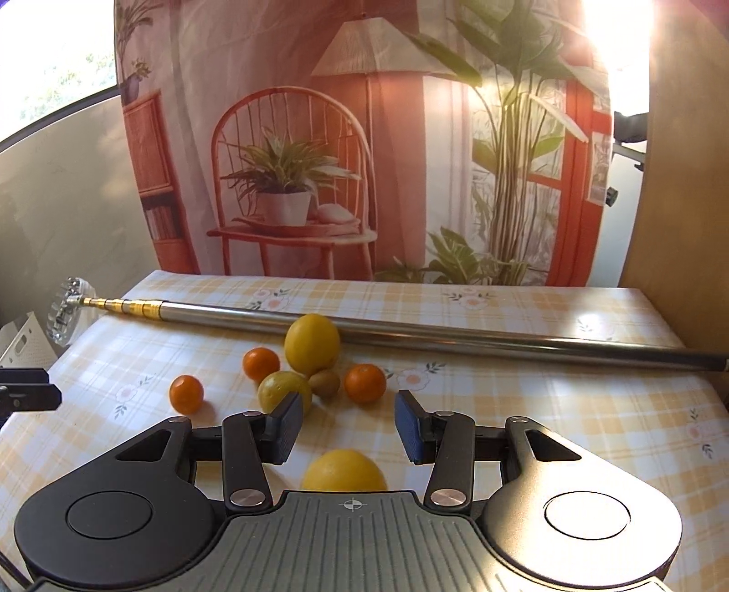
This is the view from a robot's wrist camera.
Checking the kiwi at column 325, row 384 against the lemon at column 343, row 470, the one with less depth is the lemon.
The depth of pixel column 430, row 116 is 0.560 m.
The camera depth at pixel column 514, row 108 is 0.491 m.
For pixel column 384, row 187 versus the oranges at column 186, row 394, closer to the camera is the oranges at column 186, row 394.
The depth of pixel column 567, row 137 is 0.485 m.
